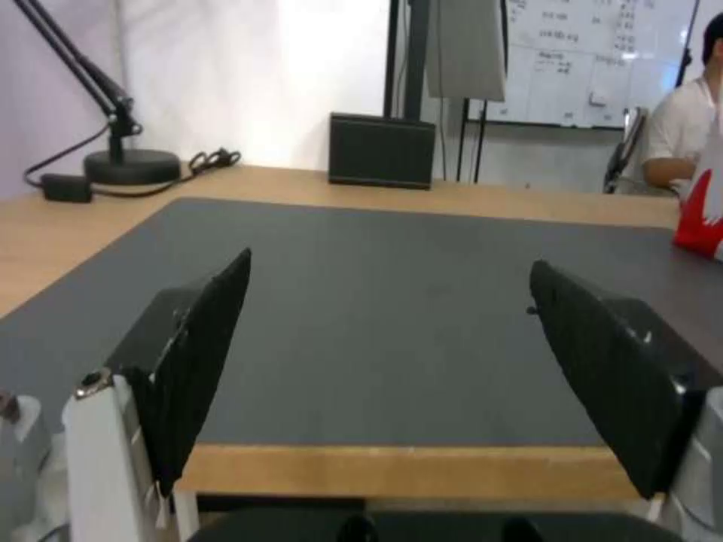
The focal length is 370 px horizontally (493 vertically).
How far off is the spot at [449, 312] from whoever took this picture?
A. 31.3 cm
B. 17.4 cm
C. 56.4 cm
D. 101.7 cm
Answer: A. 31.3 cm
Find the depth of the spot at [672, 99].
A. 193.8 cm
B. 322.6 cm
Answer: A. 193.8 cm
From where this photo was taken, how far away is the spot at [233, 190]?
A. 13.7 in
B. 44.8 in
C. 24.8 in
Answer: C. 24.8 in
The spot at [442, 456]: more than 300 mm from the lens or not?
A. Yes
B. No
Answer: B. No
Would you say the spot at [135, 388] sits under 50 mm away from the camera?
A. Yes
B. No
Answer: B. No
